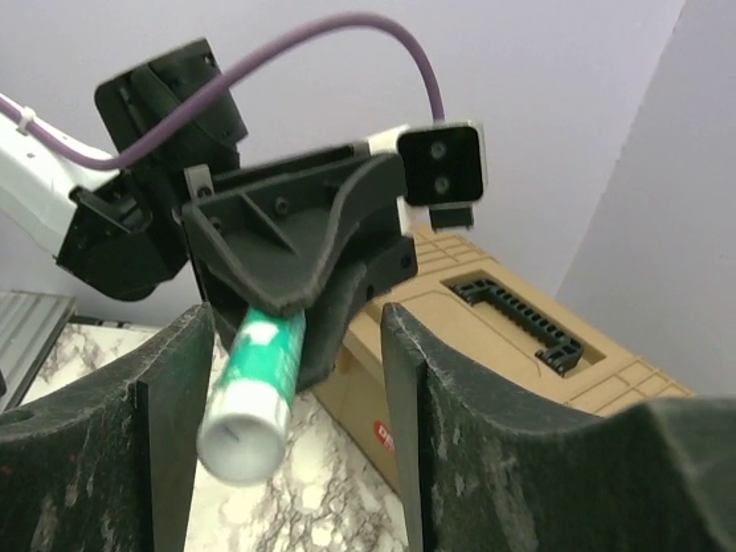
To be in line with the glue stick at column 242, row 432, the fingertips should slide 1.0 centimetres left.
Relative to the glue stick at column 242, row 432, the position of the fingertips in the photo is higher.
